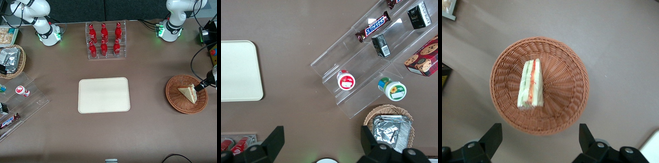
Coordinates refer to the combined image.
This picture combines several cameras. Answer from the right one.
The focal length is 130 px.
the sandwich at pixel (531,84) camera distance (m): 0.34
Own-frame vertical TCP shift toward the sandwich at pixel (531,84): up
gripper lateral delta to the sandwich at pixel (531,84) (m; count right as positive): -0.04
